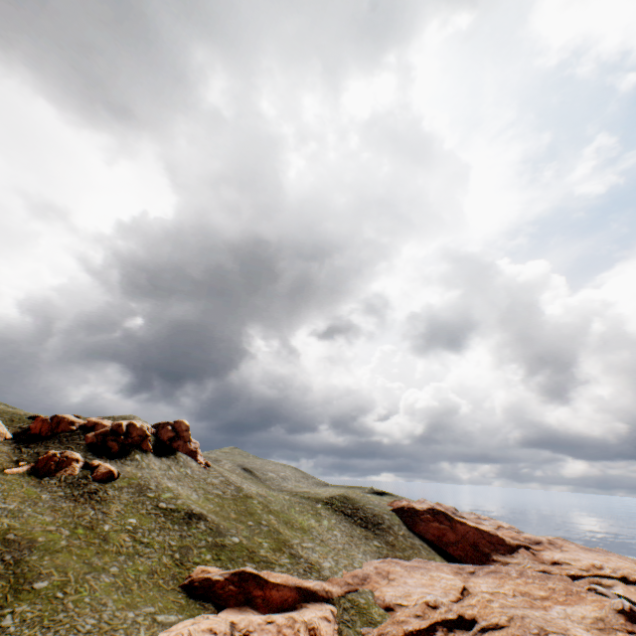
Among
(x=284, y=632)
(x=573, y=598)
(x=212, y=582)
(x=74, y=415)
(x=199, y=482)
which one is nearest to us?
(x=284, y=632)

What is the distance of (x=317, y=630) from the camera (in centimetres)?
3244

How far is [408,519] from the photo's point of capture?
70.6 m

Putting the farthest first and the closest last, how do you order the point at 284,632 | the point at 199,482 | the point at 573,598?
1. the point at 199,482
2. the point at 573,598
3. the point at 284,632

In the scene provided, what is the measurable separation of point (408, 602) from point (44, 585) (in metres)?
40.3

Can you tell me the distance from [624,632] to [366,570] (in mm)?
30172

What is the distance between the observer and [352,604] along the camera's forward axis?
128 feet

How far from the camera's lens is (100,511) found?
43.8 meters

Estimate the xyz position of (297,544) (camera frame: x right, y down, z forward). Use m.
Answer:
(-3.24, 35.95, 50.56)

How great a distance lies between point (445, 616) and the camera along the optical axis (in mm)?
35875

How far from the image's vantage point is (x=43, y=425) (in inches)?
2376

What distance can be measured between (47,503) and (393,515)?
6250cm

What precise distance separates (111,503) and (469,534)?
6719 centimetres

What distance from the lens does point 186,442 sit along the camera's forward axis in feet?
234

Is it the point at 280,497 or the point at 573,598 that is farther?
the point at 280,497

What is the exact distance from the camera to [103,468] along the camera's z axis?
5106cm

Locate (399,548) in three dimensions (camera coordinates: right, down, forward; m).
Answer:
(15.15, 42.52, 58.78)

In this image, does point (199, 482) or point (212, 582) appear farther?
point (199, 482)

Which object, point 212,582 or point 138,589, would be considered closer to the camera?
point 138,589

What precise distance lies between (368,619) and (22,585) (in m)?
35.4

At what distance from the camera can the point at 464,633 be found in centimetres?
3456

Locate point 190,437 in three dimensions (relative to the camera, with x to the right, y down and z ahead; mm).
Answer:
(-29113, 27301, 72500)

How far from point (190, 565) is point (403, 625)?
2594 cm
